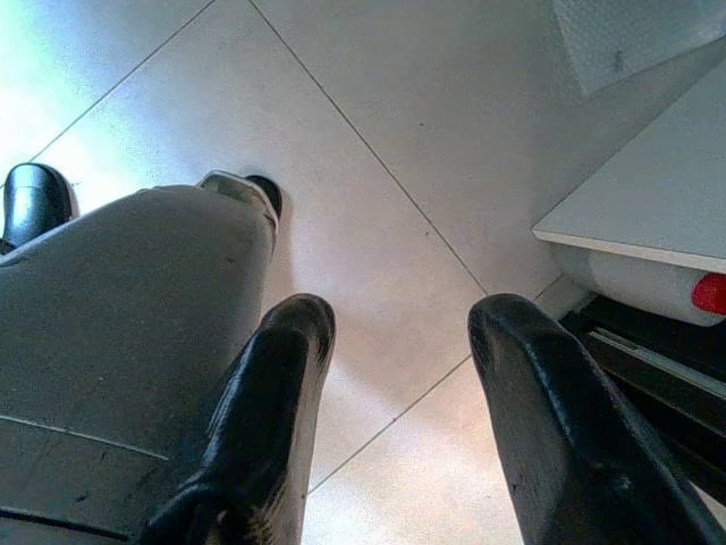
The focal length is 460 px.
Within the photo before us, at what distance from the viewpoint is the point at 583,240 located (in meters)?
0.545

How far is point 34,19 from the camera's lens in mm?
505

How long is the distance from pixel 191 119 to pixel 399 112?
25.9 centimetres

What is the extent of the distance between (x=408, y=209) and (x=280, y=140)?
0.621ft

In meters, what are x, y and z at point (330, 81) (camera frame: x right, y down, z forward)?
(-0.038, -0.232, 0.565)

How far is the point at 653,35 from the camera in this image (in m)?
0.600

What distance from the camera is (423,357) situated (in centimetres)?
65.7

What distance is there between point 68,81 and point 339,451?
1.950ft

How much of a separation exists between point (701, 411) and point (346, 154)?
0.478m

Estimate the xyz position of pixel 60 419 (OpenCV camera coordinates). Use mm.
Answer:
(-53, 27, 80)

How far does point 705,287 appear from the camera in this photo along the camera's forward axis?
16.94 inches

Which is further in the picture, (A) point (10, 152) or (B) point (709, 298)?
(A) point (10, 152)

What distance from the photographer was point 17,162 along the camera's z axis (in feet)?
1.746

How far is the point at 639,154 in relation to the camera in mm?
580

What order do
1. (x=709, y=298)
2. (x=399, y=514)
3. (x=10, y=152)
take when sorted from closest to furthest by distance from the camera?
1. (x=709, y=298)
2. (x=10, y=152)
3. (x=399, y=514)

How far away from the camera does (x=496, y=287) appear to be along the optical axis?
655 mm

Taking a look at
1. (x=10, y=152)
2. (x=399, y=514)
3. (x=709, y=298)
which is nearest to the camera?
(x=709, y=298)

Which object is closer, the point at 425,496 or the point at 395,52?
the point at 395,52

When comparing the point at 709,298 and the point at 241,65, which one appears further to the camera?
the point at 241,65

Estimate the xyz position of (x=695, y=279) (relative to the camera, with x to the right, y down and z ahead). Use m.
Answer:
(0.324, 0.012, 0.436)

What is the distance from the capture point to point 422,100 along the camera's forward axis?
0.587 meters

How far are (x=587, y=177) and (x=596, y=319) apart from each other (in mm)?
200

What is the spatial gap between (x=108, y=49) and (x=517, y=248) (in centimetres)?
57.5
